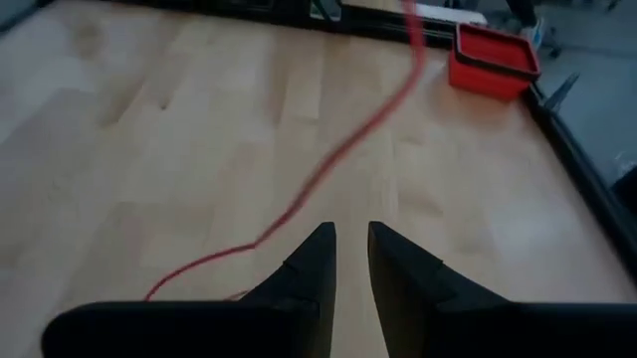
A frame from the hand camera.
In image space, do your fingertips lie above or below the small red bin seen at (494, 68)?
Below.
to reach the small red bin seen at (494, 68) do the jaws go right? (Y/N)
Y.
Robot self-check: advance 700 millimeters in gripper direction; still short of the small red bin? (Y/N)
N.
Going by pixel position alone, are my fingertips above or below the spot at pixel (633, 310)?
Above.
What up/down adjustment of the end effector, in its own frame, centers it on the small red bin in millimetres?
46 up
